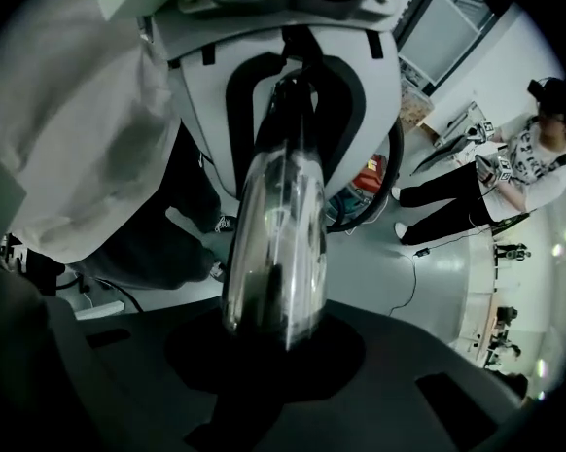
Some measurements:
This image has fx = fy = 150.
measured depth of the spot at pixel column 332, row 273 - 963 millimeters
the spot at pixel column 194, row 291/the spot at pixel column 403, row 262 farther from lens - the spot at pixel column 403, row 262
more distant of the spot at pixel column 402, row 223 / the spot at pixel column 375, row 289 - the spot at pixel column 402, row 223
